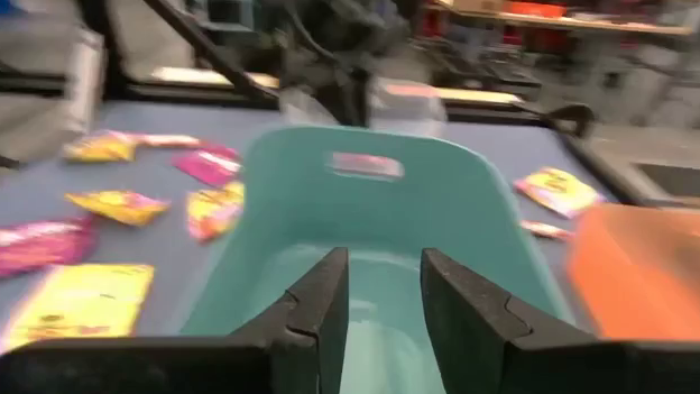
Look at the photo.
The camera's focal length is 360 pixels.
* **viewer distance to the spot at (381, 86):** 56.2 cm
* **the spot at (152, 62) z-depth:** 323.0 cm
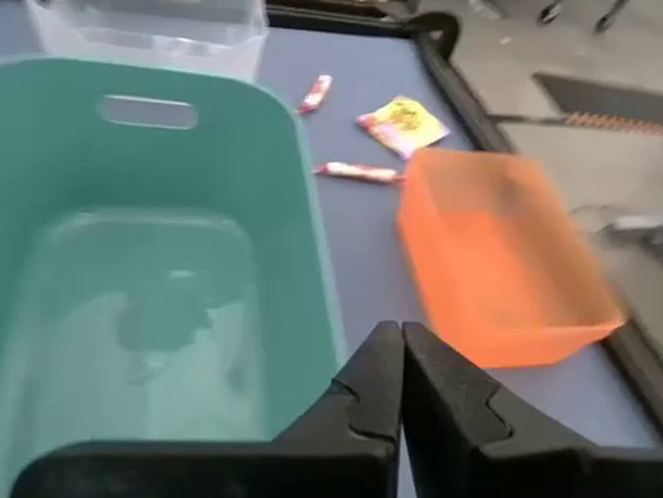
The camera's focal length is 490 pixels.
* **viewer distance to the spot at (406, 142):** 52.2 cm
* **the spot at (432, 259) z-depth:** 37.3 cm
